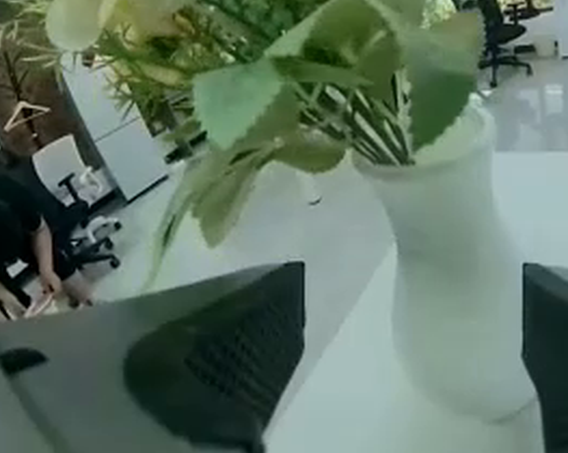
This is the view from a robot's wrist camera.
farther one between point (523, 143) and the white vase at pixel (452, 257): point (523, 143)
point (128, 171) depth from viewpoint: 323.9cm
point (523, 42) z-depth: 223.9cm
